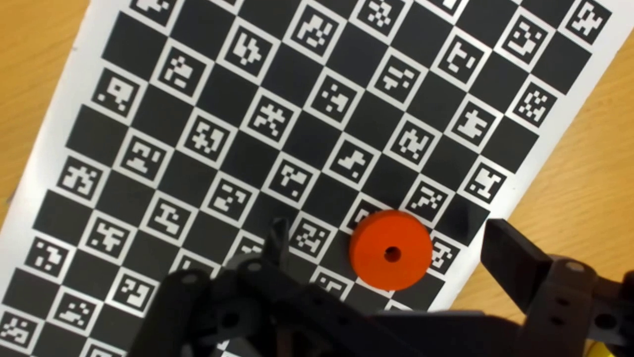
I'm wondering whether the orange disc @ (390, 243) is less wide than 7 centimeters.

Yes.

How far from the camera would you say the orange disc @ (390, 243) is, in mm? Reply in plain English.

Looking through the camera, the orange disc @ (390, 243) is about 160 millimeters away.

